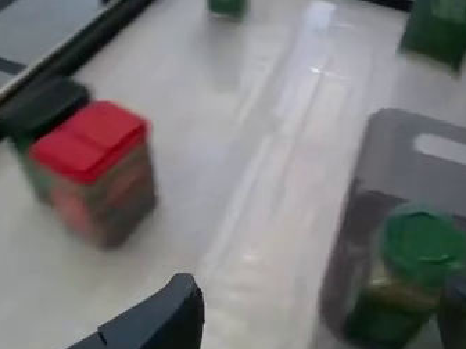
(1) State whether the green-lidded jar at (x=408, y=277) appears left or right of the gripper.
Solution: Right.
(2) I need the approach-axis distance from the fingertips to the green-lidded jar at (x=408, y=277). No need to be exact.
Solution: 10 cm.
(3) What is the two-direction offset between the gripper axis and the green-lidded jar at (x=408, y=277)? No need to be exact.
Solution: Right by 5 cm / down by 5 cm.
